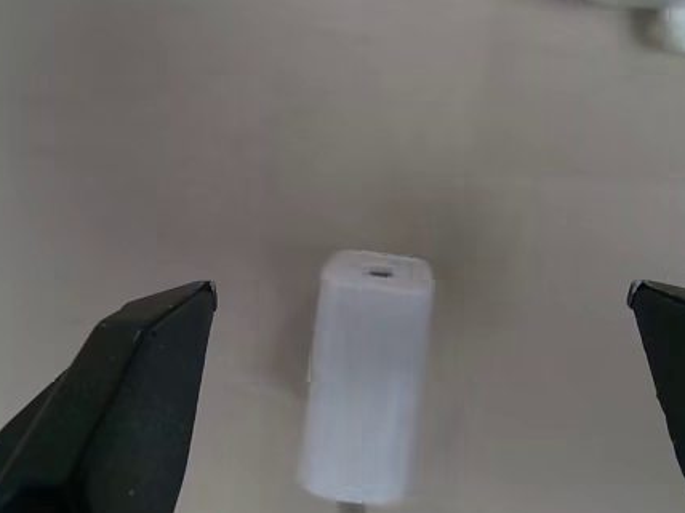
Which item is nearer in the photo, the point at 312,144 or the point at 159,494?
the point at 159,494

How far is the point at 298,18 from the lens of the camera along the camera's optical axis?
142mm

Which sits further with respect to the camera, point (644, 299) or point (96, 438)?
point (644, 299)

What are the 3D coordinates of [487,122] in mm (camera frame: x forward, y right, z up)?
(142, 33, 31)

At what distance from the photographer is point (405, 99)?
0.468 feet

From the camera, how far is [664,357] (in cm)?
9.2

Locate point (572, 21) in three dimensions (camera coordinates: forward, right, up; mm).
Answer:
(137, 51, 52)

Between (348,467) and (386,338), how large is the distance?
0.029m

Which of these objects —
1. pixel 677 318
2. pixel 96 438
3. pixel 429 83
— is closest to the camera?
pixel 96 438

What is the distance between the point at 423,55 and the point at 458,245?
0.144 feet

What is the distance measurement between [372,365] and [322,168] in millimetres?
48

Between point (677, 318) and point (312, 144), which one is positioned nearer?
point (677, 318)

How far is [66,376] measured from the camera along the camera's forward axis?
0.226 feet

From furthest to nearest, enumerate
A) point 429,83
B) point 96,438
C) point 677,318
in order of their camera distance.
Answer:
point 429,83 → point 677,318 → point 96,438

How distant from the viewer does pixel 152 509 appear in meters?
0.074

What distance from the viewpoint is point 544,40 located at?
138 mm

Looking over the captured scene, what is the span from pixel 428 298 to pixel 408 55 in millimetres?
56

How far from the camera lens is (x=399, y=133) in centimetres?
14.4

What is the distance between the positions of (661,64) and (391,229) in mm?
70

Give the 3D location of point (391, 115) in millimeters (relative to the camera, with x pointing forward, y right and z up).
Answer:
(143, 11, 32)

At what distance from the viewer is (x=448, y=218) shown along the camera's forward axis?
14.5 centimetres

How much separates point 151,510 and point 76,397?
18mm

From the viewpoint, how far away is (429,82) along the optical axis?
0.142 meters
